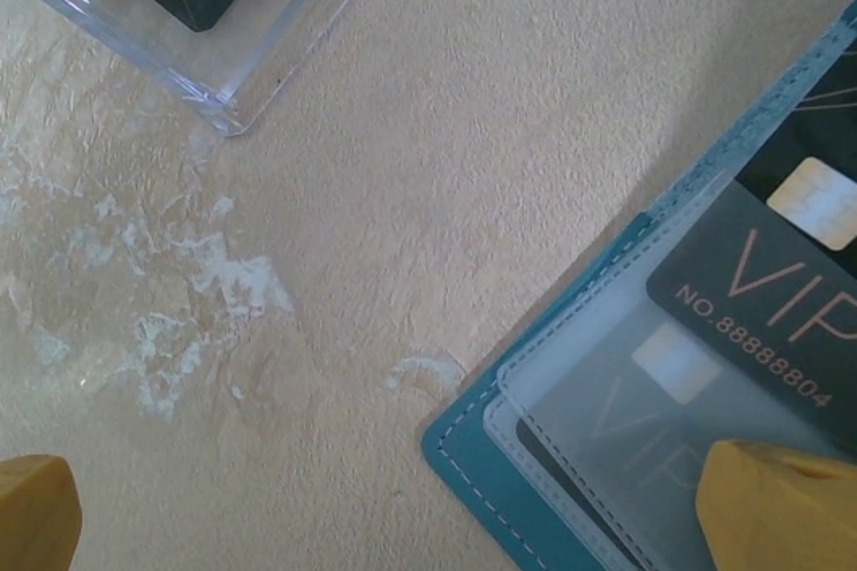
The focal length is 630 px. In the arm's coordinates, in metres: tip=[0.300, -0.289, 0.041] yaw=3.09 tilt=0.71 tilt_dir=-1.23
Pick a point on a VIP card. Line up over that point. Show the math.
VIP card: pixel (788, 298)
Where the gripper would land: (421, 455)
Error right in the image ≈ 0.060 m
Error up in the image ≈ 0.027 m
Image right, in the arm's axes = (cos(yaw), sin(yaw)) = (cos(3.09), sin(3.09)) = (-0.999, 0.052)
Image up, in the arm's axes = (-sin(yaw), cos(yaw)) = (-0.052, -0.999)
Move = error right · image right + error up · image up = 0.060 · (-0.999, 0.052) + 0.027 · (-0.052, -0.999) = (-0.061, -0.024) m
Target = tip + move = (0.300, -0.289) + (-0.061, -0.024) = (0.239, -0.313) m
Distance to move = √((-0.061)² + (-0.024)²) = 0.066 m
Lined up before moving (within 0.02 m)? 0.066 ≥ 0.02, so no
